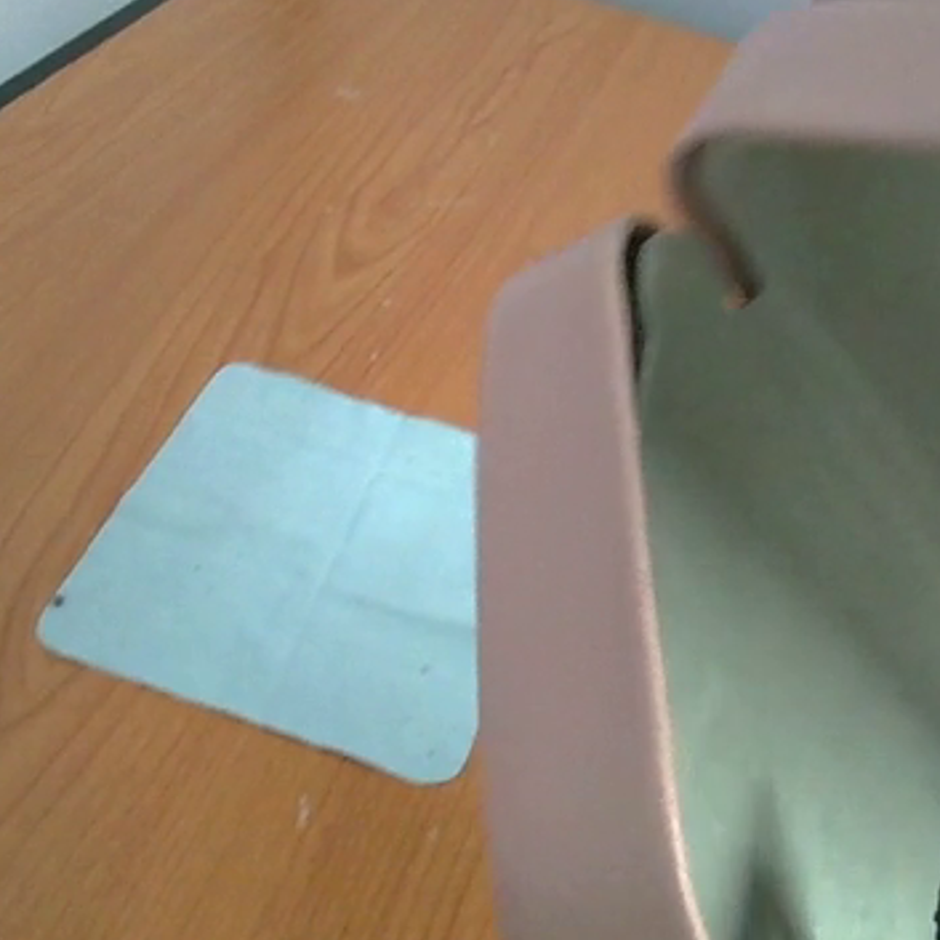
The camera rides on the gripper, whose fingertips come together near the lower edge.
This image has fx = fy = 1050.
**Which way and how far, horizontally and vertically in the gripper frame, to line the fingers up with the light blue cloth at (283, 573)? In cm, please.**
left by 4.8 cm / down by 8.3 cm

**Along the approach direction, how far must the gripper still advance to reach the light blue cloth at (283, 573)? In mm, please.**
226 mm

